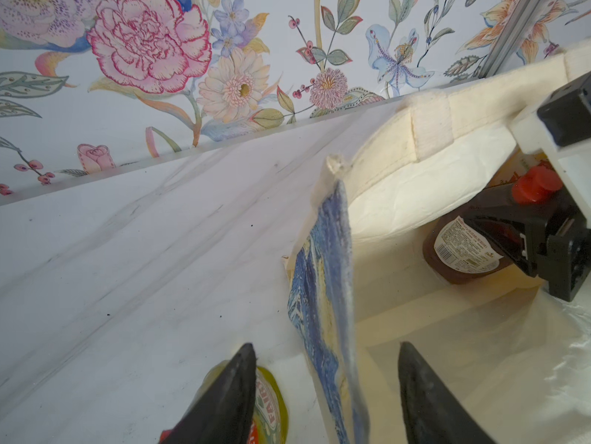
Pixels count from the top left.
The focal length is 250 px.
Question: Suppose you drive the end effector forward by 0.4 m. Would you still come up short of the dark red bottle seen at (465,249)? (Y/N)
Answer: N

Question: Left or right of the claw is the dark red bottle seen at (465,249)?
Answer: right

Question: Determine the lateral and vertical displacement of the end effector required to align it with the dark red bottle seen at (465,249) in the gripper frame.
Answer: right by 0.159 m and down by 0.075 m

